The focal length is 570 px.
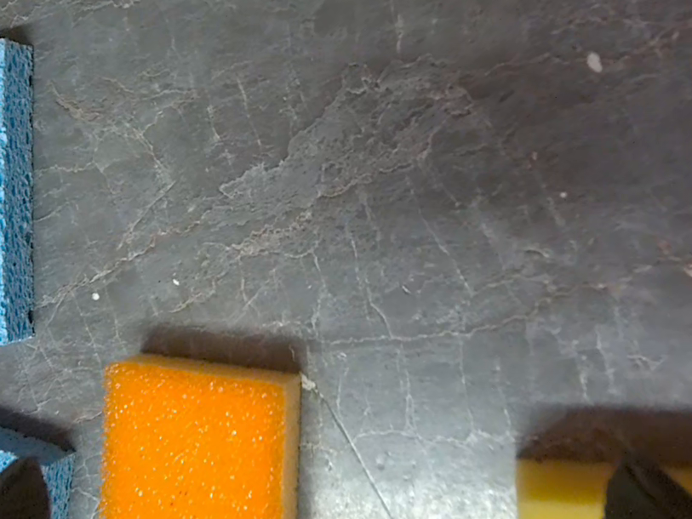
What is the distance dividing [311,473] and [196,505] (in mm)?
40

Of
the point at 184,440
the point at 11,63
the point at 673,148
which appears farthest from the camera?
the point at 11,63

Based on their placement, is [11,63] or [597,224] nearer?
[597,224]

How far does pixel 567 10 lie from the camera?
17.8cm

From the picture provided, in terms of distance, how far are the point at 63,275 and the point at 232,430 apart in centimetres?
10.1

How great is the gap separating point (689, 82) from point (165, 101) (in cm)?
18.2

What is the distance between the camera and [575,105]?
0.181 m

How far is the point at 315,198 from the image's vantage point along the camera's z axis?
20.7 centimetres

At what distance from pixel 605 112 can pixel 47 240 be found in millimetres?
220

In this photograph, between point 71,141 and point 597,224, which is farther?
point 71,141

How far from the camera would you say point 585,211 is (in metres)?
0.183

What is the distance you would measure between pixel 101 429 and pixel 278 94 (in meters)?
0.145

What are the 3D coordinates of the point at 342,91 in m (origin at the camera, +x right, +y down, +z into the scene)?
(-0.002, -0.057, 0.201)

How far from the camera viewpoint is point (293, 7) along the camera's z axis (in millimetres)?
203

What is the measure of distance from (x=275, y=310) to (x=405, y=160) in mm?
70

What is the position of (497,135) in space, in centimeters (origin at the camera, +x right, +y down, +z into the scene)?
(4.9, -3.9, 18.8)

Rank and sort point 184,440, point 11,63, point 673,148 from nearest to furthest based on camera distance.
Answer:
point 673,148, point 184,440, point 11,63

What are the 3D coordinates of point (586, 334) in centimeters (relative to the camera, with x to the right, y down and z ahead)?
(7.4, 2.0, 18.7)

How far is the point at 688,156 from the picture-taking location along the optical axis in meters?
0.174

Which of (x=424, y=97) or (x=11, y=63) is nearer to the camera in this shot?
(x=424, y=97)

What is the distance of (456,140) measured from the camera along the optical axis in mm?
191

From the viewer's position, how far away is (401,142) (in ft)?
0.645

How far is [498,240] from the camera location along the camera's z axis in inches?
7.52
